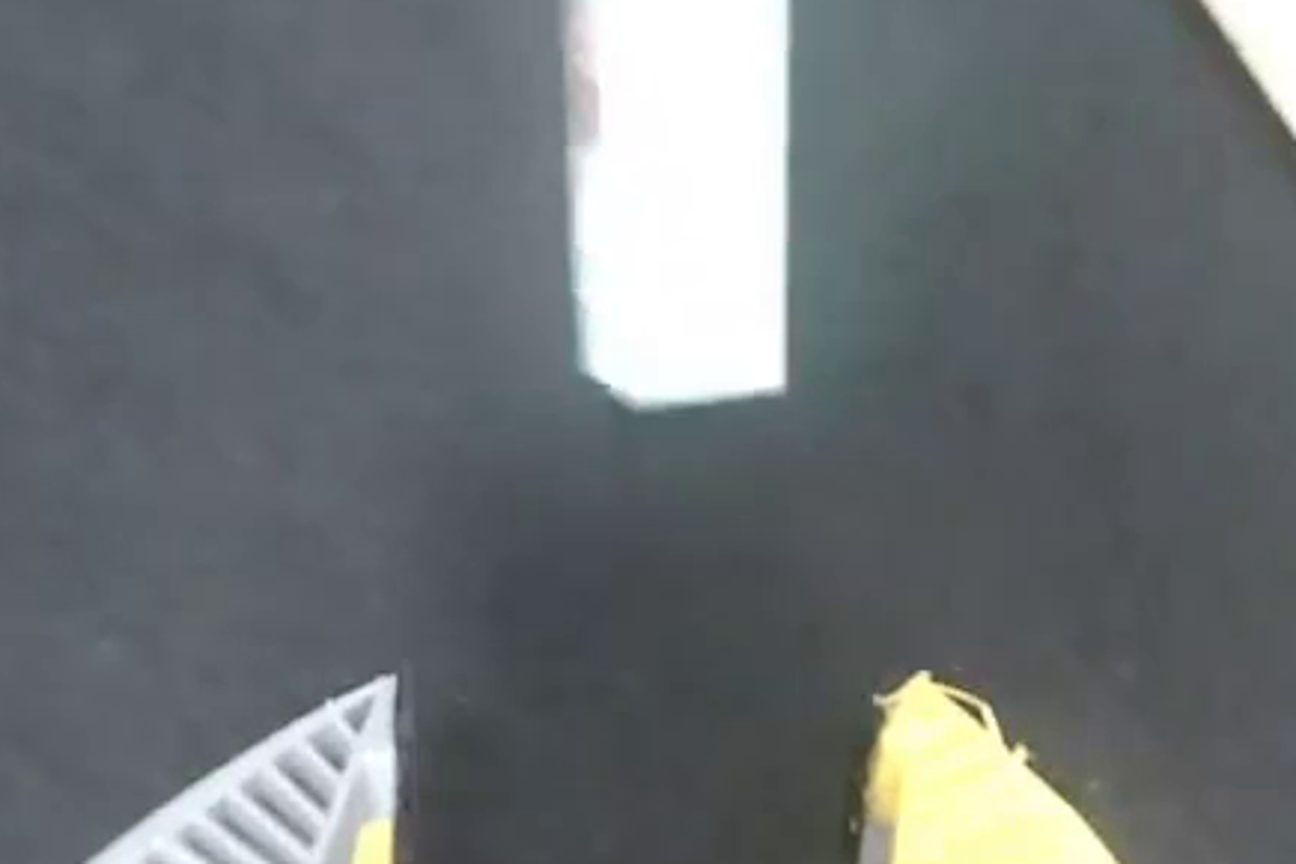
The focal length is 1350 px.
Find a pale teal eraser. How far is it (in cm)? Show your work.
Position in the image: (680, 58)
Endpoints: (567, 64), (788, 64)
Size in the image = 788 − 567 = 221 px
Real size ≈ 2.2 cm
Distance from the camera = focal length × real size ÷ size in the image = 1350 × 2.2 ÷ 221 = 13.4 cm
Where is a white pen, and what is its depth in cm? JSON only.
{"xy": [1276, 1], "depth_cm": 14.7}
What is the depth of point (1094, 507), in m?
0.160
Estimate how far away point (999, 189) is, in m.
0.148
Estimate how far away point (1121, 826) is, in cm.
17.2
